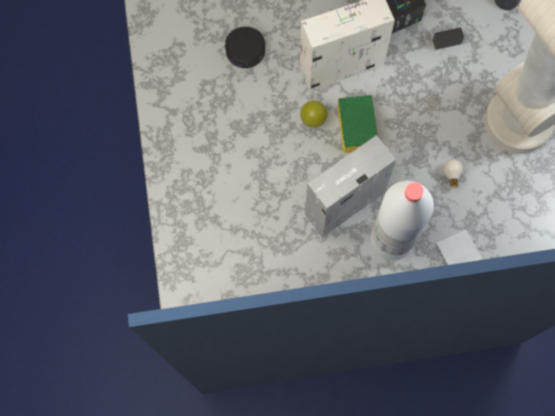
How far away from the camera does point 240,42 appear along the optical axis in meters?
1.838

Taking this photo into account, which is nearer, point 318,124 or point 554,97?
point 554,97

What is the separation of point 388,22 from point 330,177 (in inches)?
13.06

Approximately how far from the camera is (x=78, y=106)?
108.83 inches

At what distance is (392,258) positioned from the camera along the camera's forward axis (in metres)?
1.724

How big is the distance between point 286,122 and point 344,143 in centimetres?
13.8

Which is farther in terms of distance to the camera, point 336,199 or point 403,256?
point 403,256

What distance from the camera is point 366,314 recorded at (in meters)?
1.584

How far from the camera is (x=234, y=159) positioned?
180.1 cm

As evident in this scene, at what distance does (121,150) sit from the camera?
2720 mm

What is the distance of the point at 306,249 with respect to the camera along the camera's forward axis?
1745mm

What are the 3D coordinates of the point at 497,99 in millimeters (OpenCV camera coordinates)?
(449, -223, 1795)

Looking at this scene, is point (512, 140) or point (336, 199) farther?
point (512, 140)

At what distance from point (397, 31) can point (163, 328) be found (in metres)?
0.864

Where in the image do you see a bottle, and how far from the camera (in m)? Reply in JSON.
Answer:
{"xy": [401, 219], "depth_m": 1.501}

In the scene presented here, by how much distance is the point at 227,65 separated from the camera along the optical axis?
6.109ft

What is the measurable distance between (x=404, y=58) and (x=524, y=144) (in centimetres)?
31.1

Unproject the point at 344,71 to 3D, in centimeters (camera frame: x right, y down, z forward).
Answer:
(13.9, -28.2, 181.0)
